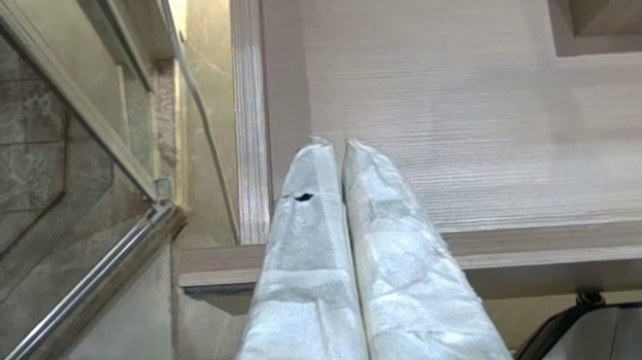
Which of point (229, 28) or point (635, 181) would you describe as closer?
point (635, 181)

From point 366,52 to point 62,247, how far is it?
35.5cm

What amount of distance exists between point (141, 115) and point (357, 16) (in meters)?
0.270

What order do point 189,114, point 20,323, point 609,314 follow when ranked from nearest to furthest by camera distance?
point 609,314 → point 20,323 → point 189,114

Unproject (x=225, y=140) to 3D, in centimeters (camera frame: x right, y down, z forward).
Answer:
(-10.8, -4.3, 71.8)

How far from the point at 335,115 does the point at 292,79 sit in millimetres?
41

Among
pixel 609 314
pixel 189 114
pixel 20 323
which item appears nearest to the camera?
pixel 609 314

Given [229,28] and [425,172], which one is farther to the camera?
[229,28]

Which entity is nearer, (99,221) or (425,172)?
(425,172)

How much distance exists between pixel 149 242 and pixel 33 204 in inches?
4.97

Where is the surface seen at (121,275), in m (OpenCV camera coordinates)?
(-0.198, 0.092, 0.634)

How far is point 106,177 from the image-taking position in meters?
0.669

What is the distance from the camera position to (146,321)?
64.4cm

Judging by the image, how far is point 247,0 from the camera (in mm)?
377

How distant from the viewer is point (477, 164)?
1.560 feet

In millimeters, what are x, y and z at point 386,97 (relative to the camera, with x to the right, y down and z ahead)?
(44, -60, 485)

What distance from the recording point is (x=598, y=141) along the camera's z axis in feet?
1.598

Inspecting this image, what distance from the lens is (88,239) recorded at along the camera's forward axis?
2.088 ft

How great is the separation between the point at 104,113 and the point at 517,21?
31.5 cm

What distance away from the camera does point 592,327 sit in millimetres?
459

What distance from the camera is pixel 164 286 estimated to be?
2.175ft

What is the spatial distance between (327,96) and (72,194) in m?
0.320

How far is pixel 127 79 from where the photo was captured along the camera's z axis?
615 mm
